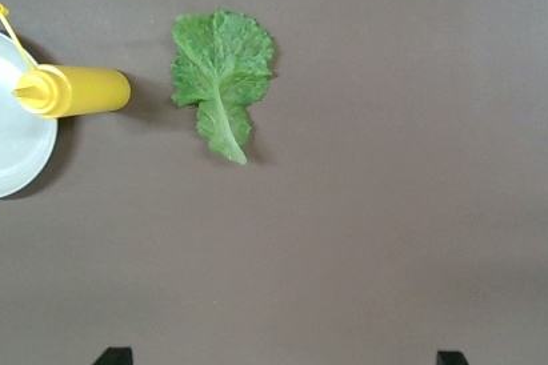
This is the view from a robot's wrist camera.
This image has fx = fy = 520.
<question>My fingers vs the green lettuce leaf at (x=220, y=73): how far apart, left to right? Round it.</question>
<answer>It's 10 cm left.</answer>
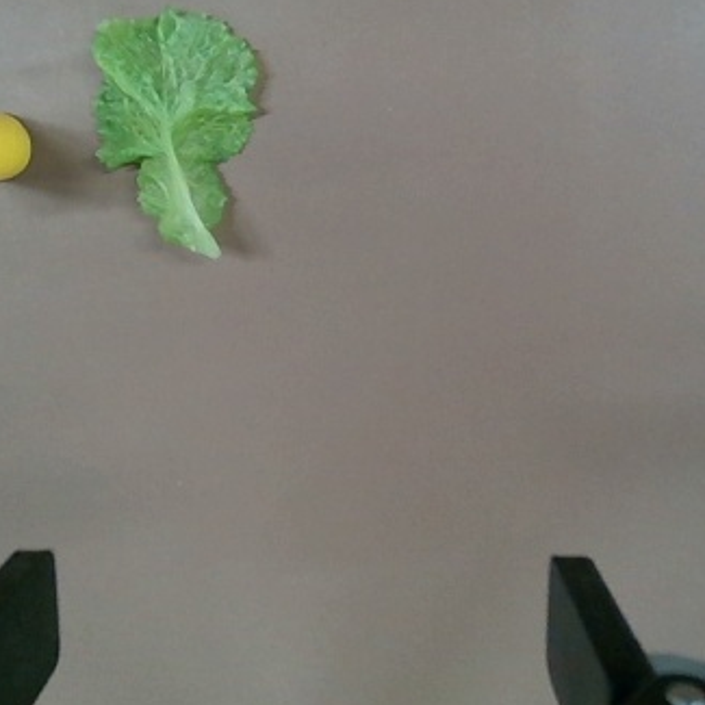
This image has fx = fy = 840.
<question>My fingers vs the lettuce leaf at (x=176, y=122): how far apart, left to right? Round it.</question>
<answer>It's 11 cm left.</answer>
